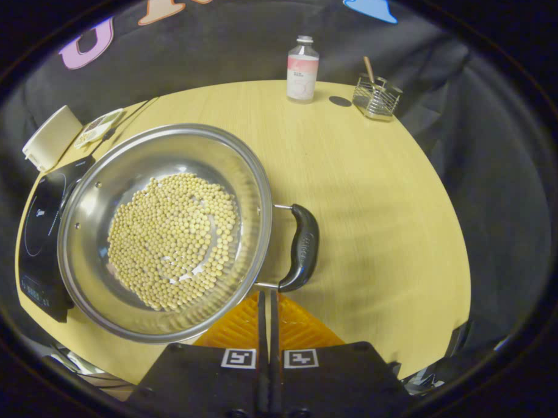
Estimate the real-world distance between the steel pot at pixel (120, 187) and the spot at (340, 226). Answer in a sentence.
The vector from the steel pot at pixel (120, 187) to the spot at (340, 226) has a length of 317 mm.
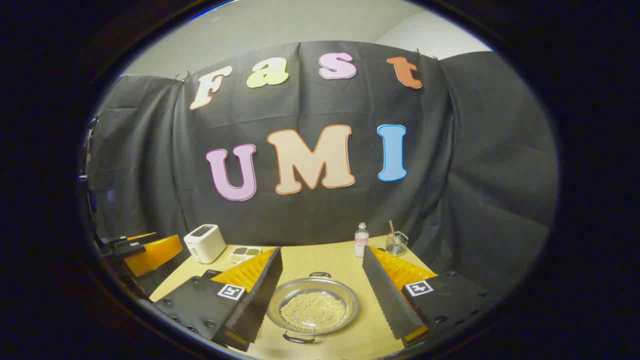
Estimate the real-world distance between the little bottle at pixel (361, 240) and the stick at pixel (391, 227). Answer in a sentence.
The vector from the little bottle at pixel (361, 240) to the stick at pixel (391, 227) has a length of 164 mm.
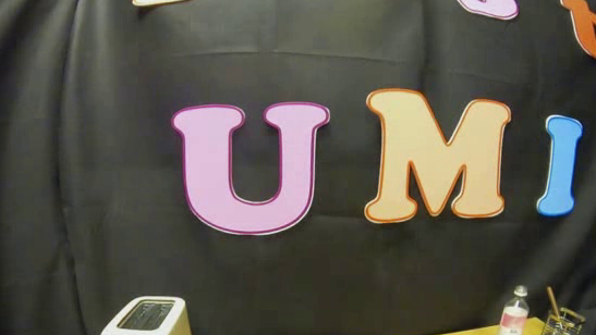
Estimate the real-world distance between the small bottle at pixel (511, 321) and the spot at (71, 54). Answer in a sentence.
The vector from the small bottle at pixel (511, 321) to the spot at (71, 54) has a length of 1173 mm.
